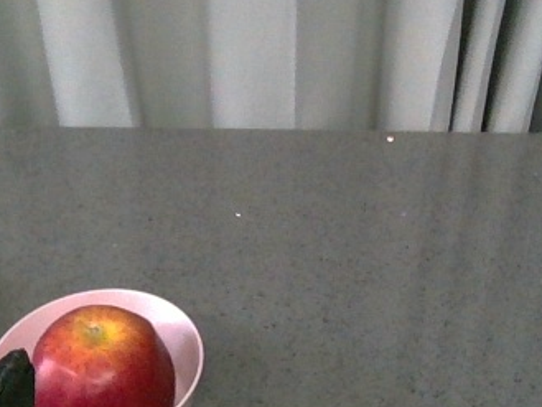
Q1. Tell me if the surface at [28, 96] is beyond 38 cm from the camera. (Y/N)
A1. Y

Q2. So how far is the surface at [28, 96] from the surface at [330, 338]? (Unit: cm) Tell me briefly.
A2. That's roughly 49.5 cm.

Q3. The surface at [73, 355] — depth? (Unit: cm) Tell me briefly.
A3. I'd estimate 32.2 cm.

